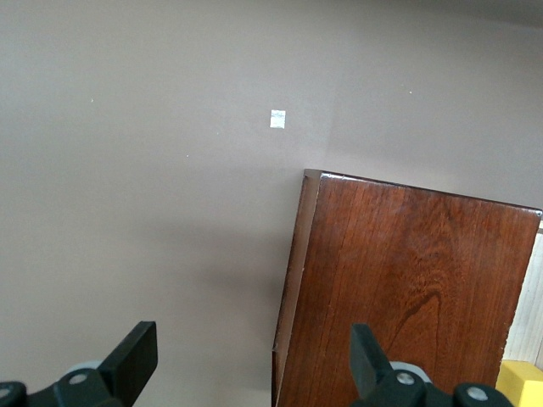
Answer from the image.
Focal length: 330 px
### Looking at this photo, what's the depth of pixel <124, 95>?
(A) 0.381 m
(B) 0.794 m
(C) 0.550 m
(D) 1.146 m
(C) 0.550 m

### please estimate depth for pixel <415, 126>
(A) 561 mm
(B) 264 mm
(A) 561 mm

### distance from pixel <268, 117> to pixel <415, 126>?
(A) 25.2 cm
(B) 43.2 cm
(A) 25.2 cm

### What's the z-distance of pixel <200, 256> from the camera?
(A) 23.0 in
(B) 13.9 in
(A) 23.0 in

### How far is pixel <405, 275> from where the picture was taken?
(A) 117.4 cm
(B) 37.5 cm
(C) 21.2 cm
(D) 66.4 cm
(B) 37.5 cm

